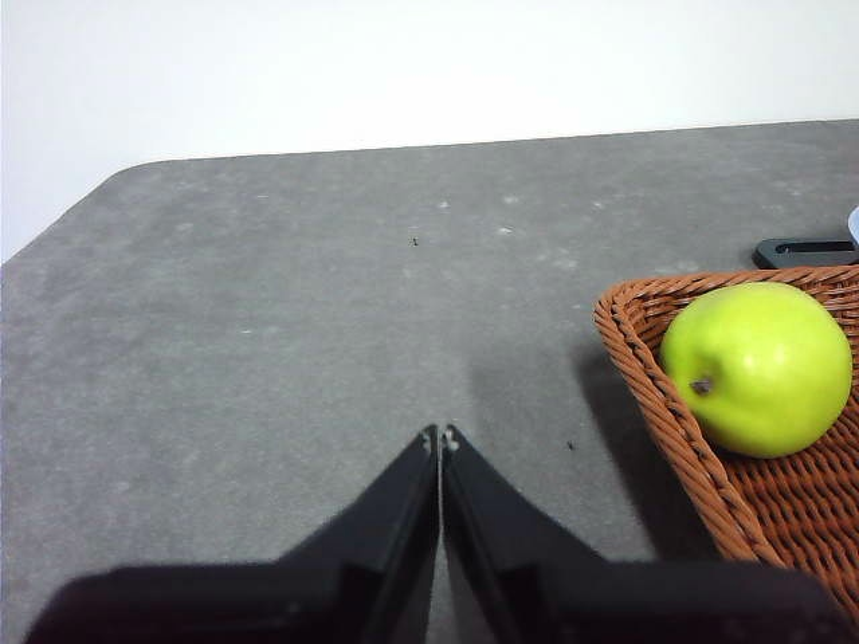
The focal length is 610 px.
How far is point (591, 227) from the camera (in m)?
0.521
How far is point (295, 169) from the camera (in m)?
0.687
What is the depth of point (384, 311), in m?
0.416
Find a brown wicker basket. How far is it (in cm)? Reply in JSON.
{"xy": [785, 510], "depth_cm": 24.6}
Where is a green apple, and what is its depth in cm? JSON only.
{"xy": [756, 356], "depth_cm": 23.4}
